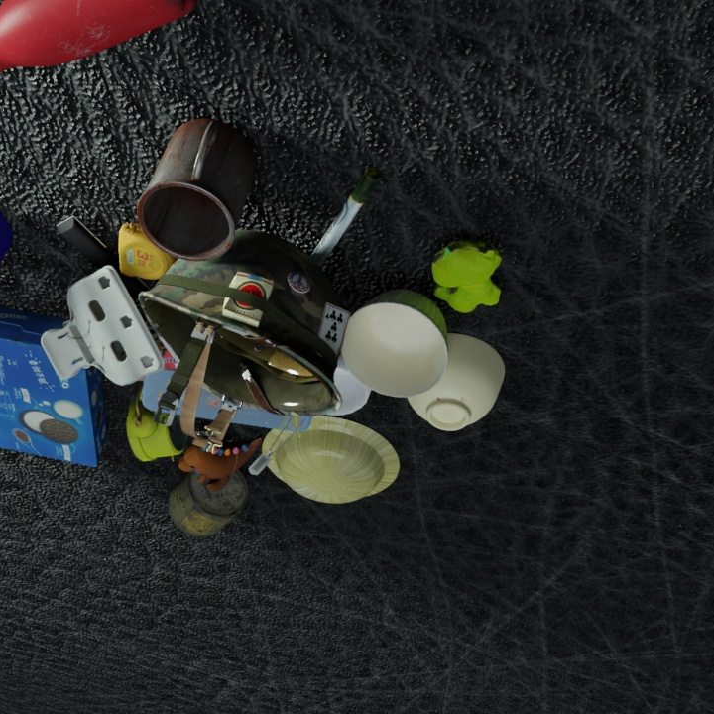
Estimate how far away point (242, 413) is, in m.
1.070
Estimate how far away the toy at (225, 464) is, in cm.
119.3
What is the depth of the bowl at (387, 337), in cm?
96.5
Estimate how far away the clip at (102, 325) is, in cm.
100.7
